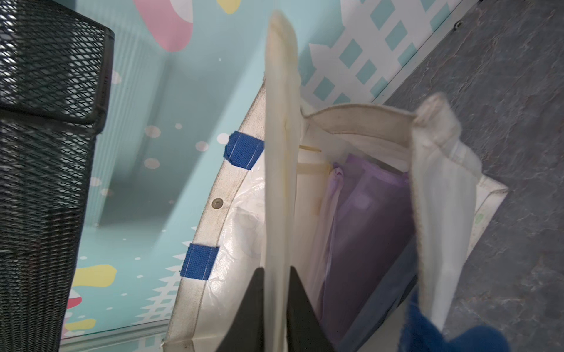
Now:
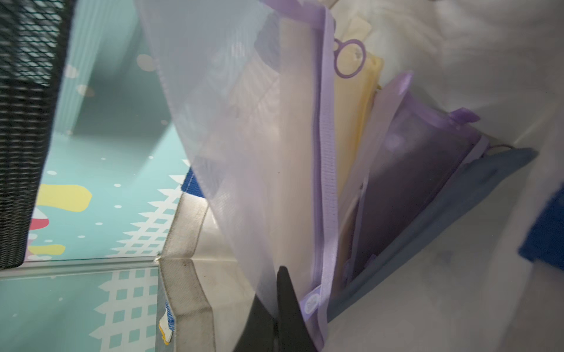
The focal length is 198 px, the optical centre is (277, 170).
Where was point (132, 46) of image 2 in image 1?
[139, 154]
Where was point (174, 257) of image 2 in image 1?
[176, 341]
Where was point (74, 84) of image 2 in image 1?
[98, 190]
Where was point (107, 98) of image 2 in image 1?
[124, 193]
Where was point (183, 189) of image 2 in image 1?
[182, 274]
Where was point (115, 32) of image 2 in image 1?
[126, 149]
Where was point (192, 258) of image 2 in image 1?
[192, 338]
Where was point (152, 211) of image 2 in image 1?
[170, 275]
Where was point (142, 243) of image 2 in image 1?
[164, 306]
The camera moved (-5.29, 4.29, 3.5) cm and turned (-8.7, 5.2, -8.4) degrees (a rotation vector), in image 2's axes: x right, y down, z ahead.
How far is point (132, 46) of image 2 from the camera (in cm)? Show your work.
In image 1: (139, 154)
Lens distortion: small, but non-square pixels can throw off triangulation
Depth ≈ 24.1 cm
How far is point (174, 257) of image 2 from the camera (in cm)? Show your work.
In image 1: (176, 341)
Lens distortion: small, but non-square pixels can throw off triangulation
Depth ≈ 19.3 cm
